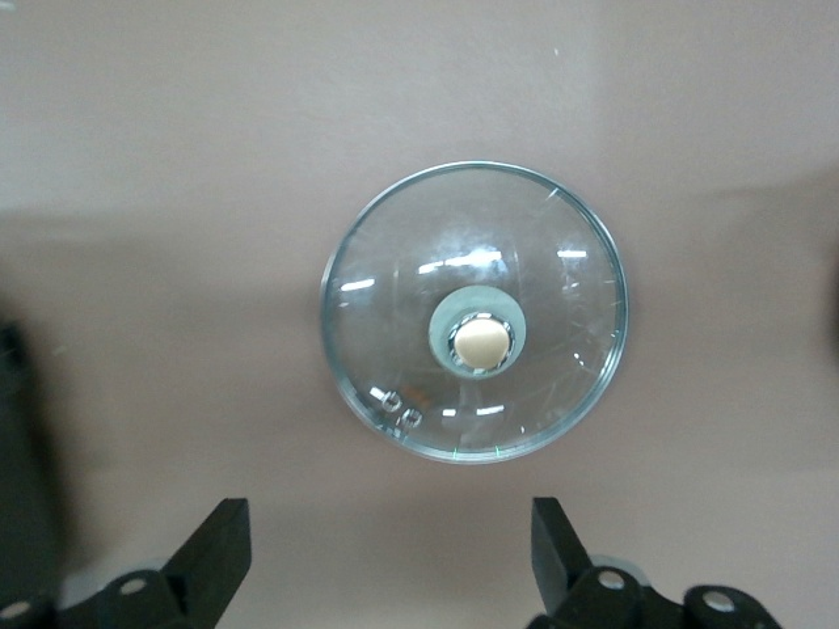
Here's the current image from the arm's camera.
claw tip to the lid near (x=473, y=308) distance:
8.5 inches
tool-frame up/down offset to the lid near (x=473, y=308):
up 2.1 inches
